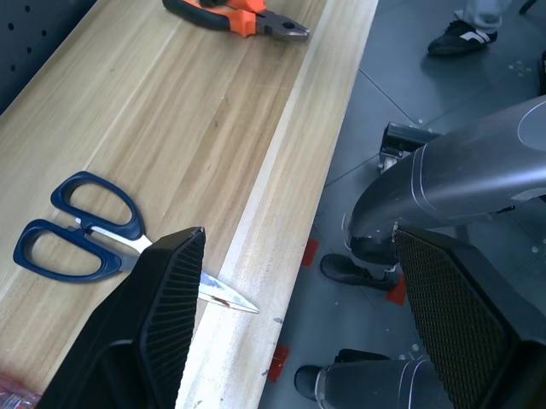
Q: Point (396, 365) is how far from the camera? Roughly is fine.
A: Around 35 centimeters.
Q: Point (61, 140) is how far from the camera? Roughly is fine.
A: Point (61, 140) sits about 29 centimeters away.
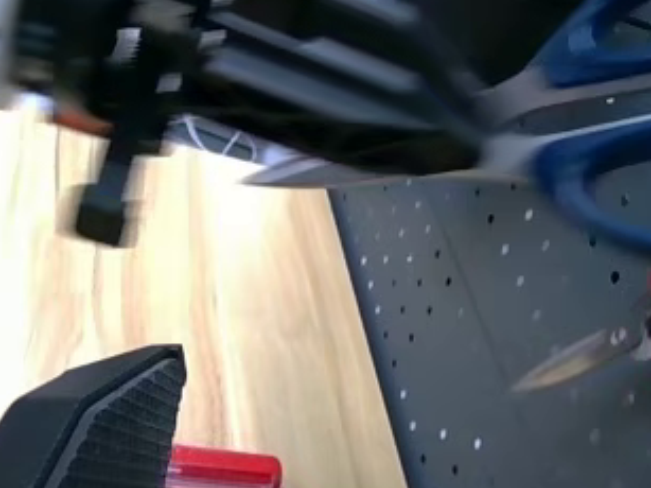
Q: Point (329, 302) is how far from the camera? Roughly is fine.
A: Around 56 centimeters.
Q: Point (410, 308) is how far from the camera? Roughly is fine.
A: Point (410, 308) sits about 52 centimeters away.
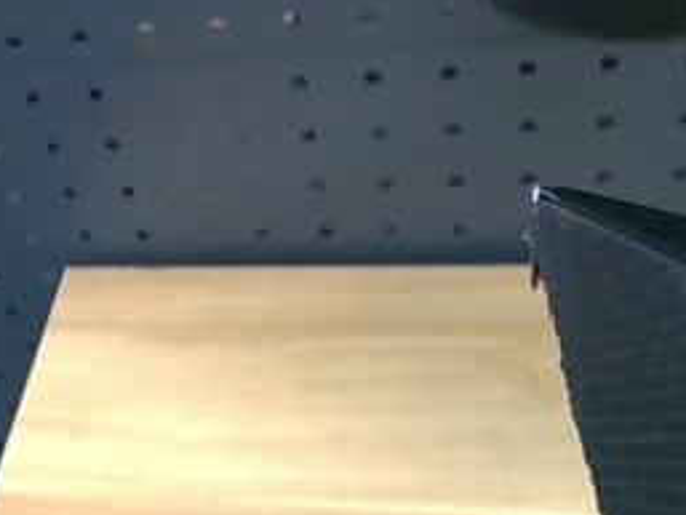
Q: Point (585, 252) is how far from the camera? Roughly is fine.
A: Around 10 centimeters.
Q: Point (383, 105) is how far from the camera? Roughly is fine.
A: Point (383, 105) sits about 37 centimeters away.
